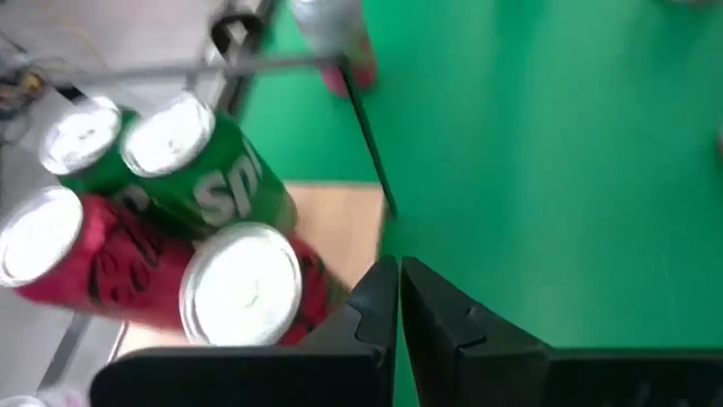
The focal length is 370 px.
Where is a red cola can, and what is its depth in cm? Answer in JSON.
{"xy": [88, 261], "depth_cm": 19.0}
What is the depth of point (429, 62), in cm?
40.7
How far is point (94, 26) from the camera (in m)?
2.327
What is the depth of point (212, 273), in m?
0.157
